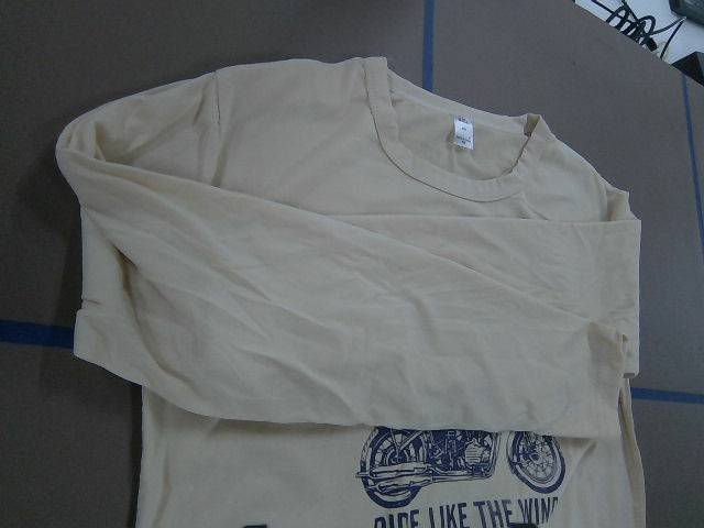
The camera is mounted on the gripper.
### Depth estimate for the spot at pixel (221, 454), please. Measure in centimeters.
It's roughly 26.7 cm from the lens.

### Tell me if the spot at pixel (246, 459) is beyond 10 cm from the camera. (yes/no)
Yes

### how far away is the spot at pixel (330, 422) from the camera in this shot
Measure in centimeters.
Approximately 29.3 cm.

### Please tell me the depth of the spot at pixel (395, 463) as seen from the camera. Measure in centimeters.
I'd estimate 31.9 cm.

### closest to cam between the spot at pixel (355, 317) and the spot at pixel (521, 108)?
It's the spot at pixel (355, 317).

